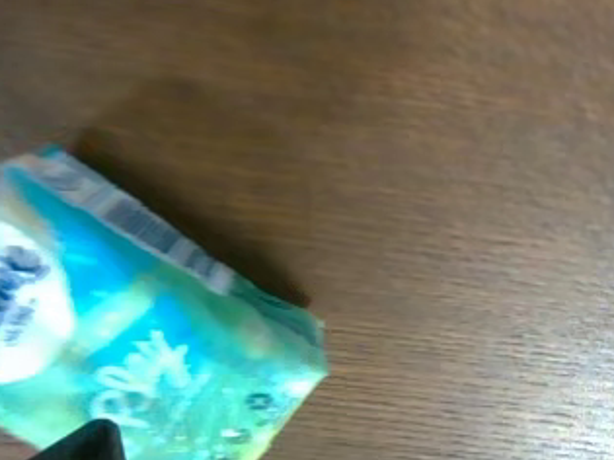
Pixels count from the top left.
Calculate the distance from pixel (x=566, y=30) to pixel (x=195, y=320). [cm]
Somewhere around 10.1 cm.

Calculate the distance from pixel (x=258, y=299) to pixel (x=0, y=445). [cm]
Somewhere around 8.7 cm.

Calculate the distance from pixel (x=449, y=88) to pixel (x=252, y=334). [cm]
Somewhere around 6.9 cm.

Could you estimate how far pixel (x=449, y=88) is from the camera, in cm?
The camera is 14.1 cm from pixel (x=449, y=88).

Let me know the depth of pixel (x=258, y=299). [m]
About 0.141 m.

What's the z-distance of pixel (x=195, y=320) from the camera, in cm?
About 12.6 cm from the camera.

